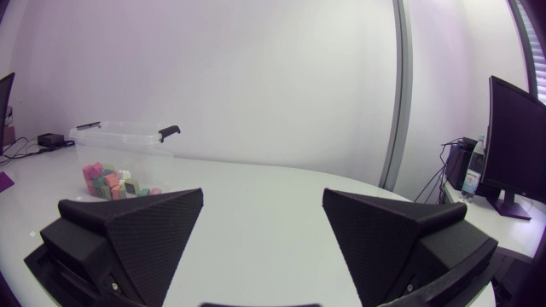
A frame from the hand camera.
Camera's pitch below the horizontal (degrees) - 14 degrees
